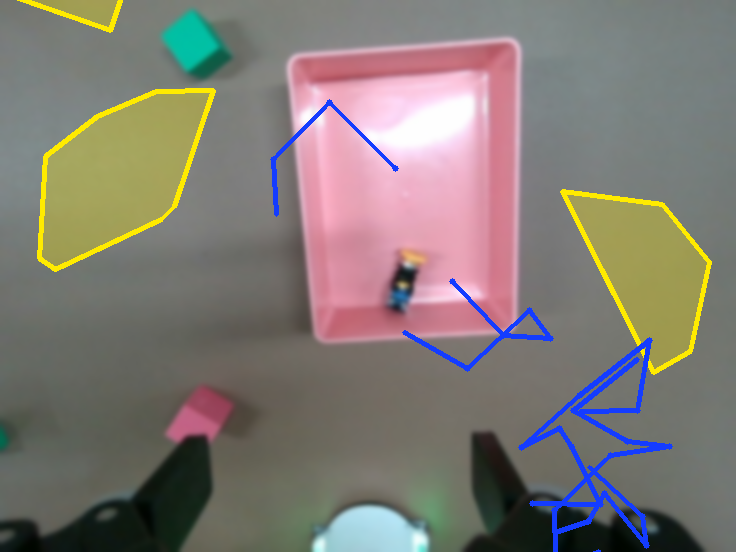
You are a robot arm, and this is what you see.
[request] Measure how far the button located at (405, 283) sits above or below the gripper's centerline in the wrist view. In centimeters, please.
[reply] Up: 0.4 cm
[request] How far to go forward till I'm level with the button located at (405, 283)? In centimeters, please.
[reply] About 41.8 cm
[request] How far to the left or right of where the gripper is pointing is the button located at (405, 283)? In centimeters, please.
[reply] Right: 6.0 cm
